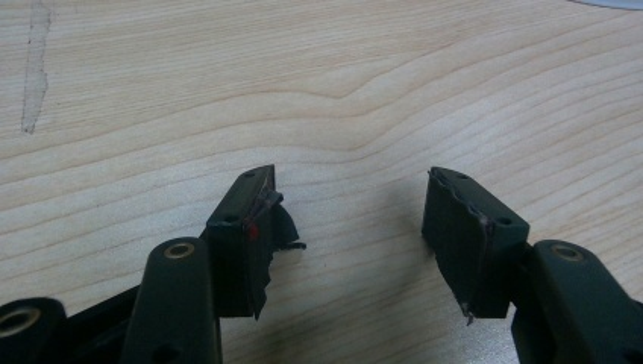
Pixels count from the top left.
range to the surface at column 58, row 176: 0.134 metres
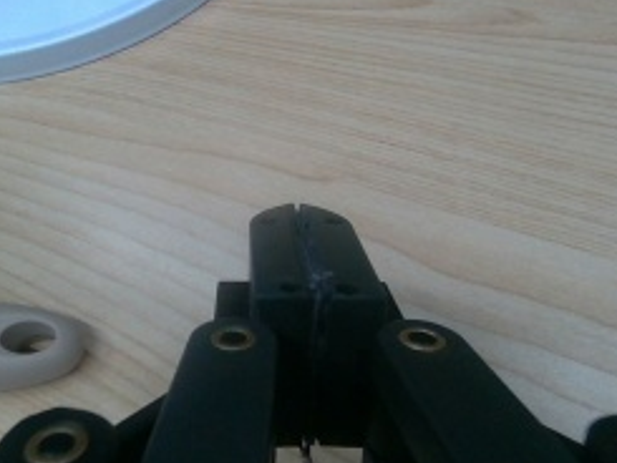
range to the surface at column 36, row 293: 0.146 metres
